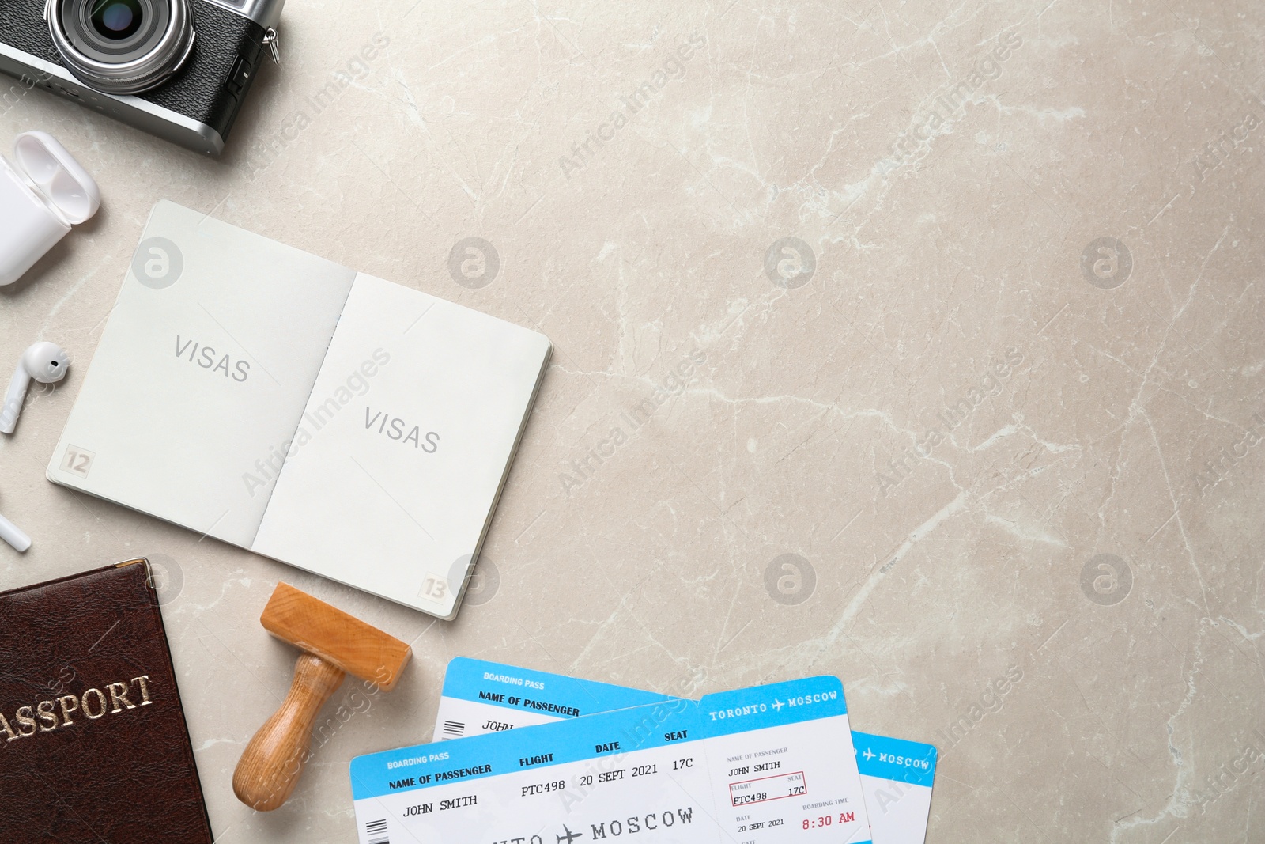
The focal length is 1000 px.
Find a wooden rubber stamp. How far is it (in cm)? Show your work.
Position in the image: (309, 687)
Endpoints: (251, 806), (347, 614)
Apparent size = sqrt((347 - 251)^2 + (806 - 614)^2) = 215 px
Real size: about 8.5 cm
Distance from the camera = focal length * real size / apparent size = 1000 * 8.5 / 215 = 39.5 cm
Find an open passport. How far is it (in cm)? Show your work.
Position in the image: (303, 411)
Endpoints: (98, 347), (504, 476)
Apparent size = sqrt((504 - 98)^2 + (476 - 347)^2) = 426 px
Real size: about 17.7 cm
Distance from the camera = focal length * real size / apparent size = 1000 * 17.7 / 426 = 41.5 cm
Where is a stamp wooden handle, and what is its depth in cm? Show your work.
Position in the image: (285, 736)
Endpoints: (250, 805), (326, 660)
Apparent size = sqrt((326 - 250)^2 + (805 - 660)^2) = 164 px
Real size: about 6.4 cm
Distance from the camera = focal length * real size / apparent size = 1000 * 6.4 / 164 = 39.0 cm
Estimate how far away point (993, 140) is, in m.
0.448
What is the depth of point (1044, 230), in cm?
44.8
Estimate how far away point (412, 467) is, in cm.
41.8
